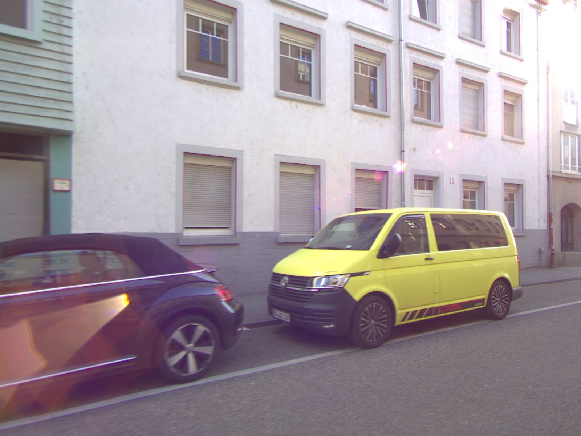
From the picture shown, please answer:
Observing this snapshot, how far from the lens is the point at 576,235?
15.1 meters

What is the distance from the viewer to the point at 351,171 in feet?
30.1

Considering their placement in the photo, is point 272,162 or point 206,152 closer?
point 206,152

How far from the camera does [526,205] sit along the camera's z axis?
13171mm

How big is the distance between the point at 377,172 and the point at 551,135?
9021 millimetres

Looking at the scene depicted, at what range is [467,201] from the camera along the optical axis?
1240 cm

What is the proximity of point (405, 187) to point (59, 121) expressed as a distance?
8326 mm

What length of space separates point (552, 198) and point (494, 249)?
33.7 ft

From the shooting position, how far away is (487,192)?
39.6 ft

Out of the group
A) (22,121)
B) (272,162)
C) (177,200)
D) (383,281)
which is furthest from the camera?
(272,162)

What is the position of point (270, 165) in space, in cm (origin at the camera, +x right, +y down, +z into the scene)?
(-45, -114, 801)

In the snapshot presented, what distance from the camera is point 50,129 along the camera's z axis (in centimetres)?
583

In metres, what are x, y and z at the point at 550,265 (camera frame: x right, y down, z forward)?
(9.83, 1.71, 13.64)

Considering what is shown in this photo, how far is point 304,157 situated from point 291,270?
4.06 m

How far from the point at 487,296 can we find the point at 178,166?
604cm

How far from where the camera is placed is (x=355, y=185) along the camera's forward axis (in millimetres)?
9545

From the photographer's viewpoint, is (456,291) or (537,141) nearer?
(456,291)

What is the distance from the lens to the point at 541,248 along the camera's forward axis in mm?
13598

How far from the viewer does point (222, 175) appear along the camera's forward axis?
7.66 m

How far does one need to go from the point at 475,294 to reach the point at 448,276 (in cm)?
82

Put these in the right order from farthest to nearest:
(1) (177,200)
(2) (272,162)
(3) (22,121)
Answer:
(2) (272,162), (1) (177,200), (3) (22,121)

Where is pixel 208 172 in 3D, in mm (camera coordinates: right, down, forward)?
(-1729, -929, 7484)

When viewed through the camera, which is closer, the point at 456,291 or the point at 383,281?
the point at 383,281
